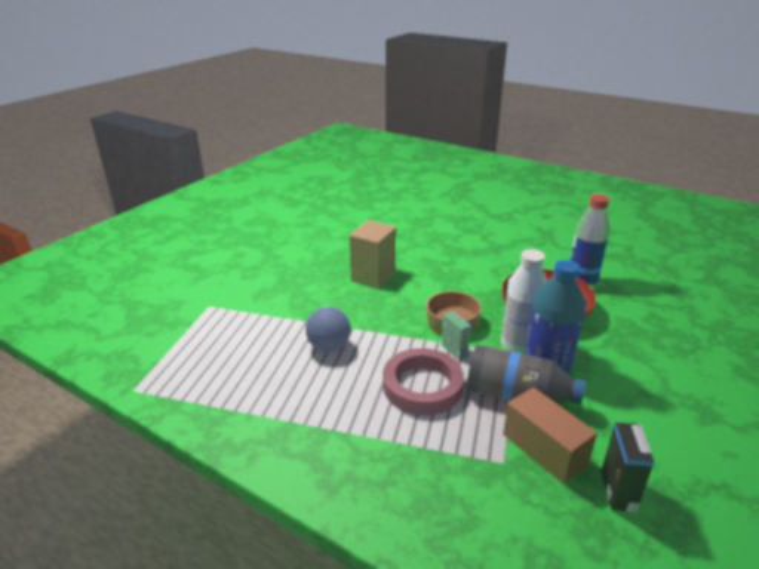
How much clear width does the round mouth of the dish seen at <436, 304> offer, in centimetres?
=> 7.9
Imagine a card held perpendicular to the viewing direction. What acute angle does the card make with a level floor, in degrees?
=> 58
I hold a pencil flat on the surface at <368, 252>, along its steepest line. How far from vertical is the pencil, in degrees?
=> 0
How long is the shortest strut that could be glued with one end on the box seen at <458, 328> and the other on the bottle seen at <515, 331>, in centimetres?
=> 6.0
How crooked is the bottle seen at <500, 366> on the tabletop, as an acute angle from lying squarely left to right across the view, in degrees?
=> 21
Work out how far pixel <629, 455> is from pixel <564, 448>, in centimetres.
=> 6.9
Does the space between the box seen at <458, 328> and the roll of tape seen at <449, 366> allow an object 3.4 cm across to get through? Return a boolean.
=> false
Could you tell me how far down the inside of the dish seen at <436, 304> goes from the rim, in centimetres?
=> 2.6
